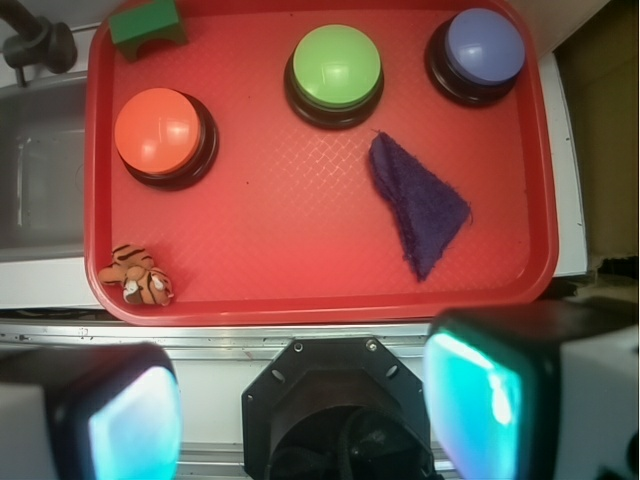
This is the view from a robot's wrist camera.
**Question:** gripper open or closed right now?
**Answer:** Open, fingers spread wide apart.

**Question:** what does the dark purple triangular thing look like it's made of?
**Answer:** It looks like folded fabric with frayed edges.

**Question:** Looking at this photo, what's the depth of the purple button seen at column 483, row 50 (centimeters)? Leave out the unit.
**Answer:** 25.9

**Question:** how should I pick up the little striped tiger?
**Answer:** Pinch it gently around the body.

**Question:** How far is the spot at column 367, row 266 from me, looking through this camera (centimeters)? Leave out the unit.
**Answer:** 28.8

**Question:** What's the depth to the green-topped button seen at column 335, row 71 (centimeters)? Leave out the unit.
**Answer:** 25.7

